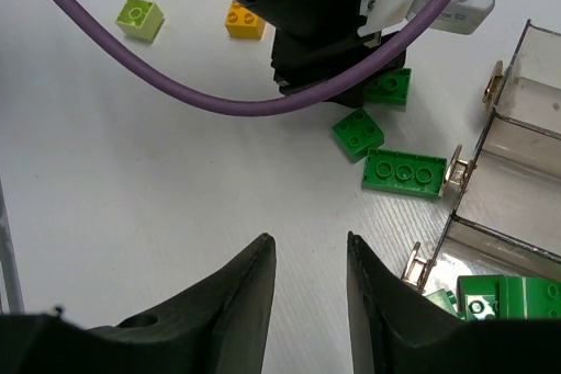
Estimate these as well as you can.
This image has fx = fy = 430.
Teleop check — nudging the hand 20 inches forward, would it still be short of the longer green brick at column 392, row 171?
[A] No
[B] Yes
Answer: A
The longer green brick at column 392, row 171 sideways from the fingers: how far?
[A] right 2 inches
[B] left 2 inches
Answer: A
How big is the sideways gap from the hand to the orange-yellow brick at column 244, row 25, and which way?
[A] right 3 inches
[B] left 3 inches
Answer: B
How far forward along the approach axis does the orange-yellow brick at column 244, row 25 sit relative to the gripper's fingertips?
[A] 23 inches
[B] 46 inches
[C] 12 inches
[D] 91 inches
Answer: C
